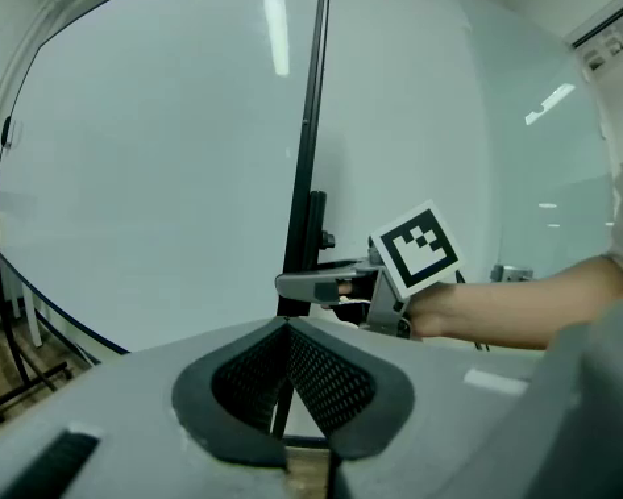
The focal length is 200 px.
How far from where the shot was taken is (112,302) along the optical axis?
24.6 centimetres

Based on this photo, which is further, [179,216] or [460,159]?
[460,159]

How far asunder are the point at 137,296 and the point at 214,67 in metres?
0.376

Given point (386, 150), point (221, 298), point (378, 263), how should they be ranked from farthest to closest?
point (386, 150) → point (221, 298) → point (378, 263)

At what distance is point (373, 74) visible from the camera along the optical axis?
22.66 inches

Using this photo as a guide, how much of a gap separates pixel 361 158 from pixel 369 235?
10.34 inches

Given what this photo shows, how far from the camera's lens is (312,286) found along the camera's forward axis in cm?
21.7

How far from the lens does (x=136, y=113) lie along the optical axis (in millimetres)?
199

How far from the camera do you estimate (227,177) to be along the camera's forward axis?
224 millimetres

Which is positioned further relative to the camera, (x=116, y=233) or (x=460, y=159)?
(x=460, y=159)

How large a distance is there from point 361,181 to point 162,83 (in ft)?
1.983

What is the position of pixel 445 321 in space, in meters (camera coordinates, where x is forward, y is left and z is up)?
(0.188, -0.139, -0.077)

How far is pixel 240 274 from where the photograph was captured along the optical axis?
0.243 meters

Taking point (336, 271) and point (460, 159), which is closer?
point (336, 271)

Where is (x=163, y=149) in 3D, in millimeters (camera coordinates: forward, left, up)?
(213, 208, 139)

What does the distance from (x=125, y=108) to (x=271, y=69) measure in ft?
0.850

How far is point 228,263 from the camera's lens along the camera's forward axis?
0.241 metres

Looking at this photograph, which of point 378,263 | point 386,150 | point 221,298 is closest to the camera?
point 378,263

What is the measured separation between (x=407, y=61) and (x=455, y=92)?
0.231 meters

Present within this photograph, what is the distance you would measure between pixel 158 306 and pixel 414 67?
1.081 m

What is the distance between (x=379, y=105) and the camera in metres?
0.599

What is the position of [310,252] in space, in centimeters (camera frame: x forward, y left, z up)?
(23.5, 0.1, -0.3)

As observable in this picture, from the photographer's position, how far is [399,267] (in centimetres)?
16.7
